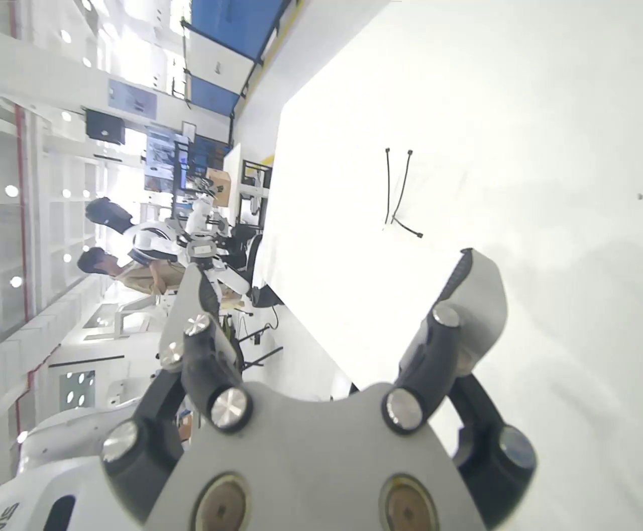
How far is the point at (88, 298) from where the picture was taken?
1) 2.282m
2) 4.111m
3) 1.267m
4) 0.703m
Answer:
2
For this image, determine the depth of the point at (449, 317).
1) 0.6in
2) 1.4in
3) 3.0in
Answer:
3
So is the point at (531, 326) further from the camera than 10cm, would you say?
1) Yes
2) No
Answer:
1
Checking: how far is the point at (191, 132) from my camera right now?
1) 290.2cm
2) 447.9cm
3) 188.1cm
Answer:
2
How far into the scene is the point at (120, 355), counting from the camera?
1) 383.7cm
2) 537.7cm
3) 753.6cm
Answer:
1
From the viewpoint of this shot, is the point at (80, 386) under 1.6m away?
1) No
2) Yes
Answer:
1
